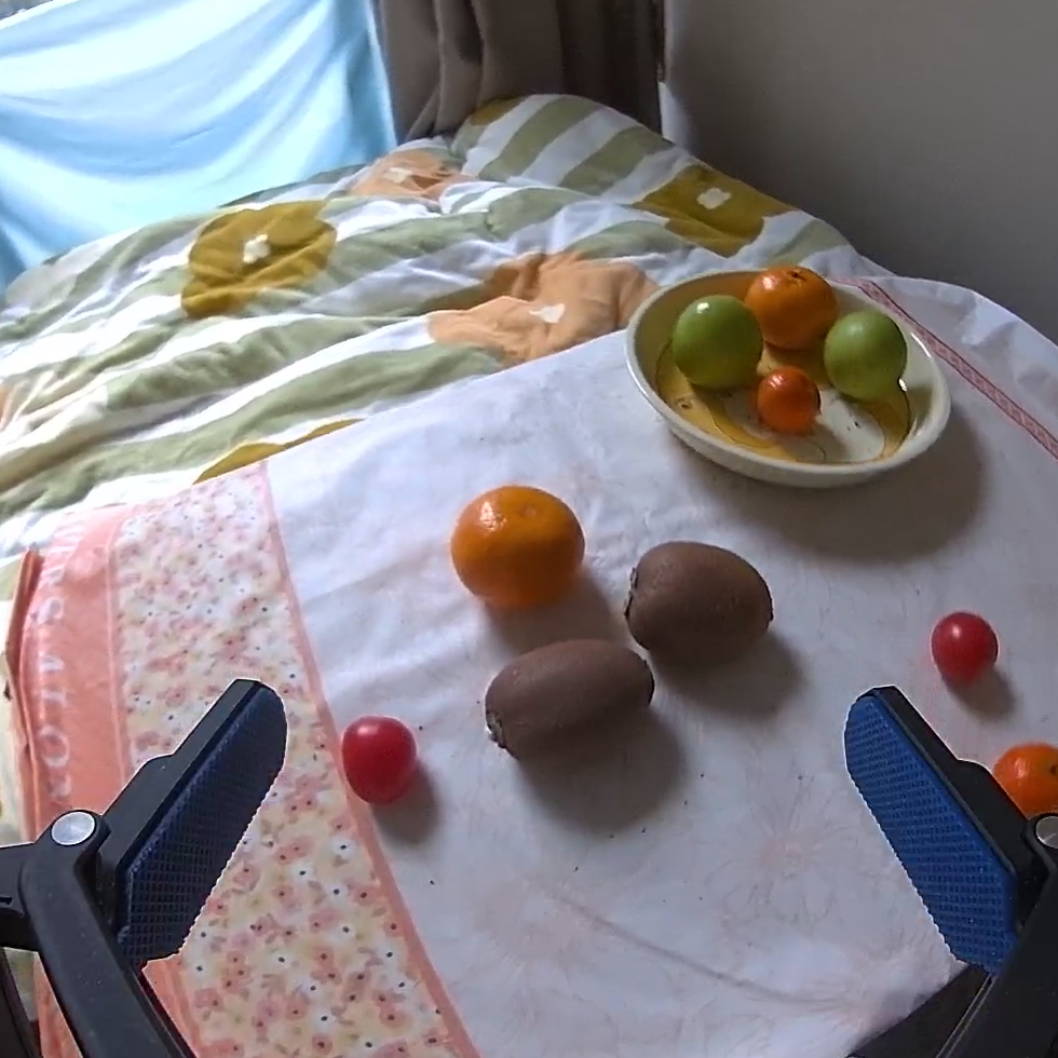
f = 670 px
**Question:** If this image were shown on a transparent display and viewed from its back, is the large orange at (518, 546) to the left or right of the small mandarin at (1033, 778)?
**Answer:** right

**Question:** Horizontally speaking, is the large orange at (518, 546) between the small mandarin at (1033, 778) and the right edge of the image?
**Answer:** no

